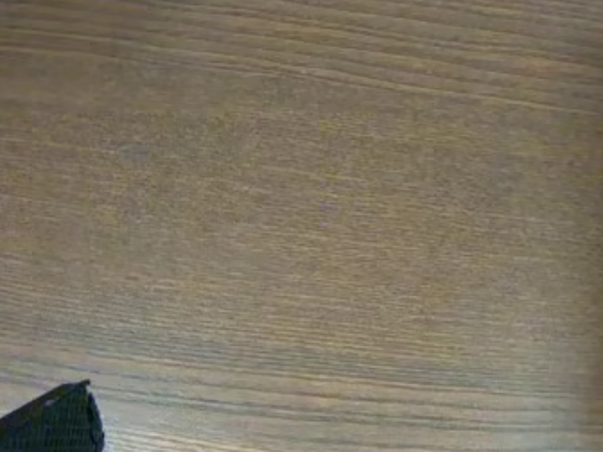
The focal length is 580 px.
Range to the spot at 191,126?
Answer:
About 291 millimetres from the camera.
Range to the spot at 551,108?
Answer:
About 260 millimetres from the camera.
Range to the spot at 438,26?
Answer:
About 270 millimetres from the camera.
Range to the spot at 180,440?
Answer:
About 290 millimetres from the camera.
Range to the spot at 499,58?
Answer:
About 265 millimetres from the camera.
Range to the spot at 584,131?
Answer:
About 257 millimetres from the camera.
